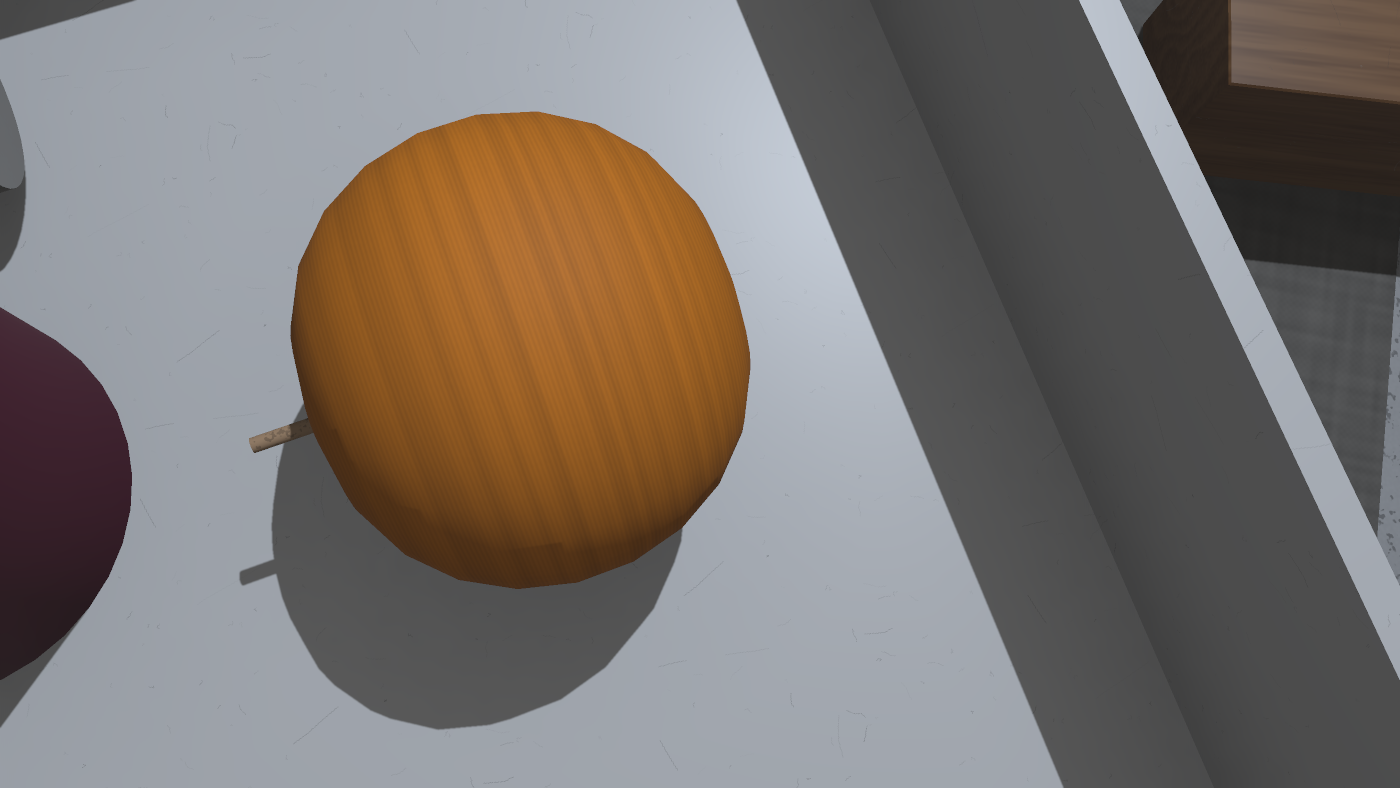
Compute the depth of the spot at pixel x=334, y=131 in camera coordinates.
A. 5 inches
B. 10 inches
B

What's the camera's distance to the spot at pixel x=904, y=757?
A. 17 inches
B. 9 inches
B

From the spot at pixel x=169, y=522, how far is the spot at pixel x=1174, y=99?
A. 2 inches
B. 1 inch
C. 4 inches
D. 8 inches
D

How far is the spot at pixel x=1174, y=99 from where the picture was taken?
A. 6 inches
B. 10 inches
B

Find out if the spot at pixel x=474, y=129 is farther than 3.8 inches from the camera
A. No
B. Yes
B

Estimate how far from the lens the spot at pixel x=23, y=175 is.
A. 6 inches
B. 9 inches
B

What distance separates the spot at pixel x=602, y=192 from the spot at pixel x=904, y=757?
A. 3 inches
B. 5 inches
B

